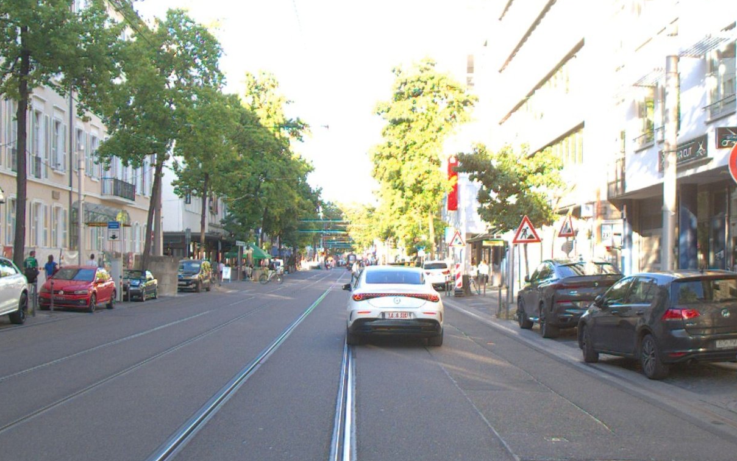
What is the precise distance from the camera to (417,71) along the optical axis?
64.6 meters

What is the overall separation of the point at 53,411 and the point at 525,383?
5818 mm

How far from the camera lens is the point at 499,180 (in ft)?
93.4

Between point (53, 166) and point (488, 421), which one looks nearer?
point (488, 421)

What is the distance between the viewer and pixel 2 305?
23835 mm

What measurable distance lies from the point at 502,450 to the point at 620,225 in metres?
29.0

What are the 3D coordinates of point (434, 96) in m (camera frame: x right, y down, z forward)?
(4.41, -8.42, 65.33)

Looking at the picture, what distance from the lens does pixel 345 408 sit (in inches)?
402

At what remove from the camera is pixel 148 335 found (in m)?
20.4

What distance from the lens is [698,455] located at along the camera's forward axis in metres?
7.89

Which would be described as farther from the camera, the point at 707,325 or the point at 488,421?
the point at 707,325

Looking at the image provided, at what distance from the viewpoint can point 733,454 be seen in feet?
26.3

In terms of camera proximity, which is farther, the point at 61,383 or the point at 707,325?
the point at 707,325

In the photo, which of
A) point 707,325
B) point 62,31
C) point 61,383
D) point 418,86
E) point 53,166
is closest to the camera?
point 61,383

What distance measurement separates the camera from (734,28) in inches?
897

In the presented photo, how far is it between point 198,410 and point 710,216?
2177cm

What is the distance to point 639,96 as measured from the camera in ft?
103

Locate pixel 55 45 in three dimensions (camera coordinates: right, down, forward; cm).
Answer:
(-836, -472, 2657)

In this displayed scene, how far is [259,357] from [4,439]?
712cm

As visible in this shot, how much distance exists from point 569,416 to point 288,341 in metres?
9.76

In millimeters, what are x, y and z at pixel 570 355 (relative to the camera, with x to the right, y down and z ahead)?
(3520, 2076, 17010)

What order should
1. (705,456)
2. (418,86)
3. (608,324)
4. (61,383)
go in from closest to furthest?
1. (705,456)
2. (61,383)
3. (608,324)
4. (418,86)

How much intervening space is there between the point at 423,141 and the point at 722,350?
51773mm
